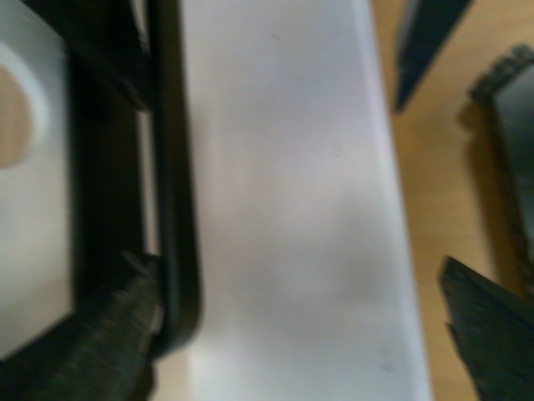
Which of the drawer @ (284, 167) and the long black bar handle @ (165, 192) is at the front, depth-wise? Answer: long black bar handle
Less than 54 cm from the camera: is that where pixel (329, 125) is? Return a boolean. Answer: true
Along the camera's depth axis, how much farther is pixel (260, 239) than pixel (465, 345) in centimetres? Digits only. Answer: 18
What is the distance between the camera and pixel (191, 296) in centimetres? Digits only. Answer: 10
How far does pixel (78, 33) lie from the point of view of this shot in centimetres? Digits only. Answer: 8
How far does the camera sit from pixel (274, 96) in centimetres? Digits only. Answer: 27
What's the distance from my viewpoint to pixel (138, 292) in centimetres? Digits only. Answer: 8
